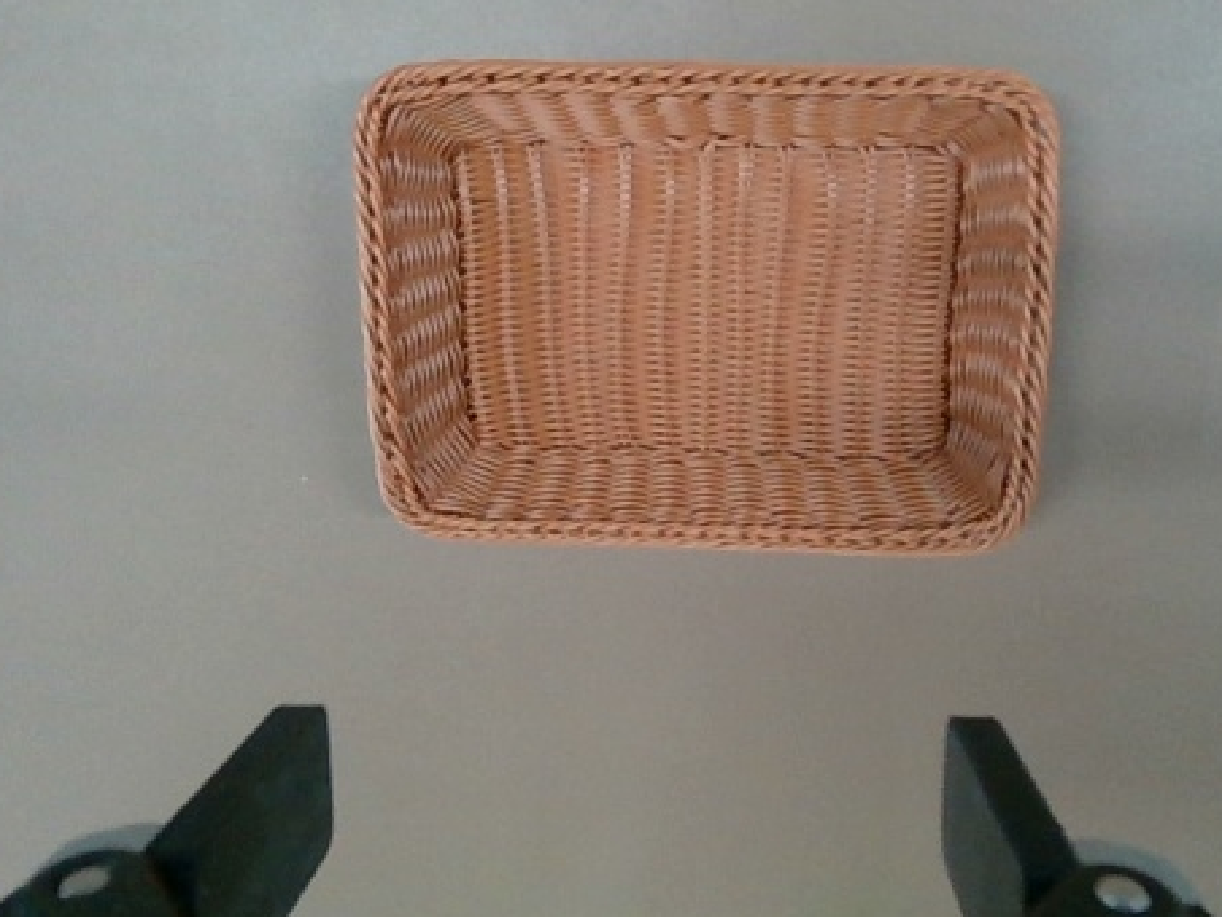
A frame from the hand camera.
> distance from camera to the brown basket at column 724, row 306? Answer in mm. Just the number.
585
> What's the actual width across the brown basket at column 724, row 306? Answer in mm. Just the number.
244
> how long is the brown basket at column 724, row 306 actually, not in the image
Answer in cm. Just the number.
34.5
